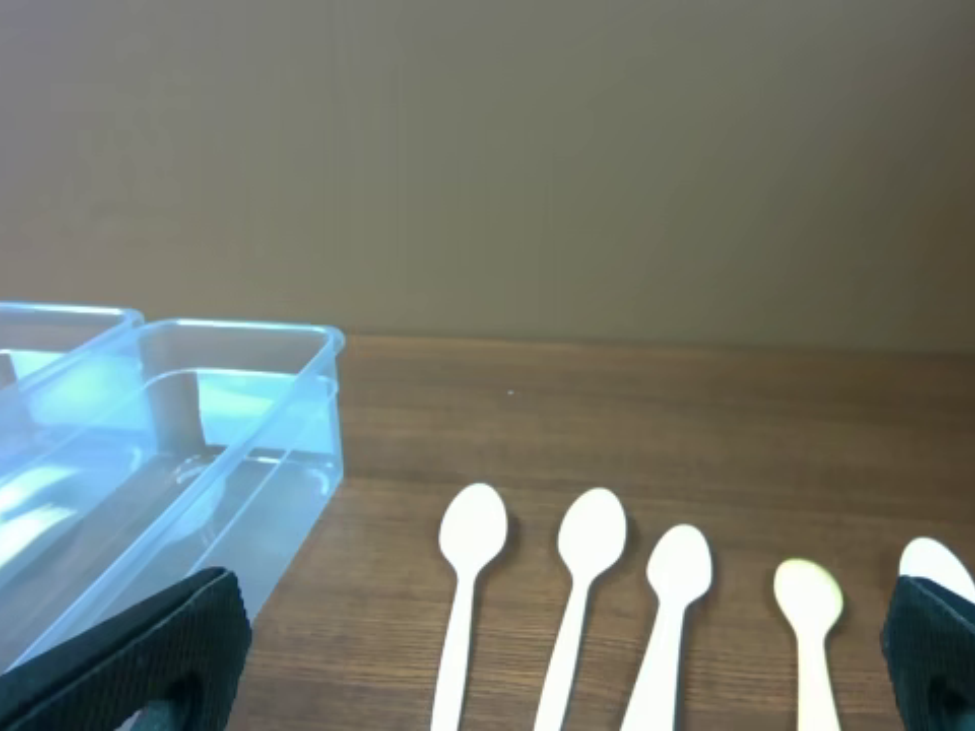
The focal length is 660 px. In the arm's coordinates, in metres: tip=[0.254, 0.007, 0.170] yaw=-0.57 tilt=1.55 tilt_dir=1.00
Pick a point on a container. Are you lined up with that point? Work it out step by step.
Container: pixel (45, 565)
Where the gripper would land, going straight down: below the picture
Gap right in the picture ≈ -0.277 m
Gap up in the picture ≈ 0.197 m
Picture right, in the arm's axes = (cos(yaw), sin(yaw)) = (cos(-0.57), sin(-0.57)) = (0.842, -0.540)
Picture up, in the arm's axes = (-sin(yaw), cos(yaw)) = (0.540, 0.842)
Move = gap right × picture right + gap up × picture up = -0.277 × (0.842, -0.540) + 0.197 × (0.540, 0.842) = (-0.127, 0.315) m
Goal = tip + move = (0.254, 0.007) + (-0.127, 0.315) = (0.127, 0.322) m
Distance to move = √((-0.127)² + 0.315²) = 0.340 m
Lined up (within 0.02 m)? 0.340 ≥ 0.02, so no
